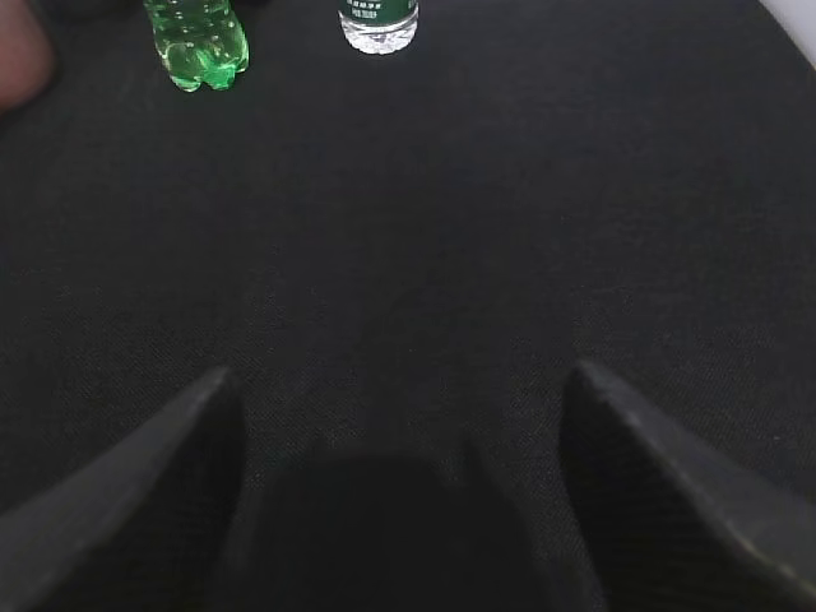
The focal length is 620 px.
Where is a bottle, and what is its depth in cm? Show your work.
Pixel: (202, 47)
Edge pixels: (156, 45), (247, 45)
Size in the image = 247 - 156 = 91 px
Actual size ≈ 5.6 cm
Depth = focal length * actual size / size in the image = 620 * 5.6 / 91 = 38.2 cm
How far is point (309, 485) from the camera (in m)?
0.261
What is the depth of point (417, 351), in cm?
29.5
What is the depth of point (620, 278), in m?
0.316
